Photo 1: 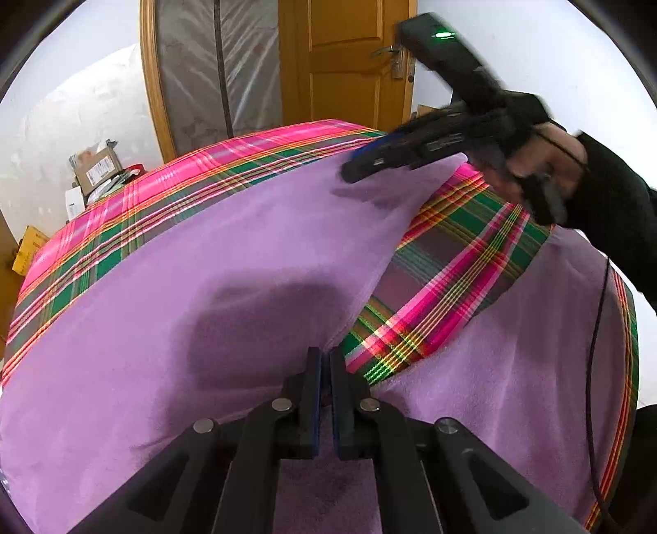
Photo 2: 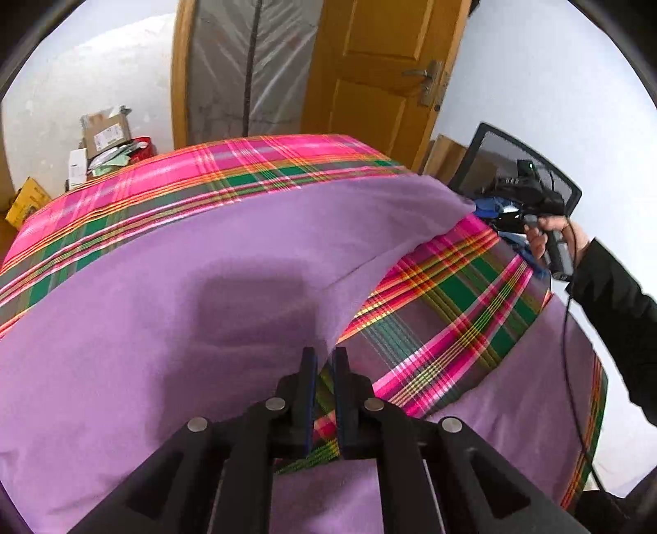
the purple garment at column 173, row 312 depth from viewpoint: 15 centimeters
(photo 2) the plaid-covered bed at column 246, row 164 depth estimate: 33 centimeters
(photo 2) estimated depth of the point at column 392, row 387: 15 centimeters
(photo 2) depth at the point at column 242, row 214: 23 centimeters
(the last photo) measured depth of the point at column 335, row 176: 34 centimeters
